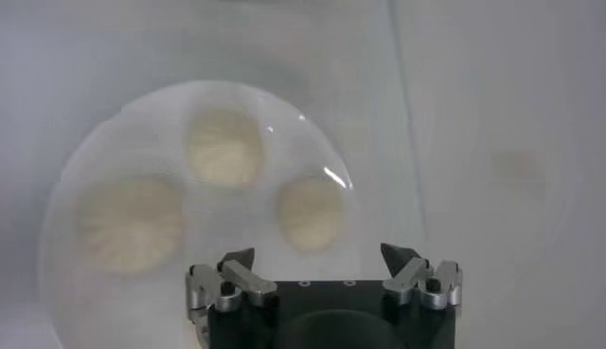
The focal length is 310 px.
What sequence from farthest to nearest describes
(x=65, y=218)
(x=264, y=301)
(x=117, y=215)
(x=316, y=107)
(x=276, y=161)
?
1. (x=316, y=107)
2. (x=276, y=161)
3. (x=117, y=215)
4. (x=65, y=218)
5. (x=264, y=301)

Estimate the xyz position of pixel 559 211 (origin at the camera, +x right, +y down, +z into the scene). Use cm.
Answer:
(28.5, 3.6, 34.6)

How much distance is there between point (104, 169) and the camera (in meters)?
0.264

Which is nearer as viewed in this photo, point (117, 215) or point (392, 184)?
point (117, 215)

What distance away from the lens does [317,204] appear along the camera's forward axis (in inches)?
15.07

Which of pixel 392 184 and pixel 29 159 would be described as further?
pixel 392 184

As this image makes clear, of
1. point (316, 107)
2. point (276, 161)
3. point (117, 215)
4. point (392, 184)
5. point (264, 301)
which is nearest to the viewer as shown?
point (264, 301)

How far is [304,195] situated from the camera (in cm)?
37.5

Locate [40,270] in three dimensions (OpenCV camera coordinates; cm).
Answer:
(-19.8, 6.7, 23.0)

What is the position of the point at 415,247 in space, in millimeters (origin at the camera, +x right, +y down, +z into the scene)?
(166, 102, 470)

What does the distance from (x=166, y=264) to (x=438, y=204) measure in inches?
15.19

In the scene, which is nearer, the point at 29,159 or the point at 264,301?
the point at 264,301

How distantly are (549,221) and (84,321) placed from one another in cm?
47.2

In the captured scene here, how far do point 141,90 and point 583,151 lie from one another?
1.514 ft

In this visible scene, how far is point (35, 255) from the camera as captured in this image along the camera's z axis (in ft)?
0.800

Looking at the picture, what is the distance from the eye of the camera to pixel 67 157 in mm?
265

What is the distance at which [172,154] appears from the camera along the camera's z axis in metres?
0.302

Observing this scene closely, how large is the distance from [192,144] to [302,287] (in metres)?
0.207

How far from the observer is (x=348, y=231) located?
1.313 feet

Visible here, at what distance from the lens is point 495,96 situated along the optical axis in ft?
1.325

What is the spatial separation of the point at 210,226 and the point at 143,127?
0.113m

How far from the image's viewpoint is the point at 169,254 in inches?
11.42

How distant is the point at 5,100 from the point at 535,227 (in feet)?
1.779
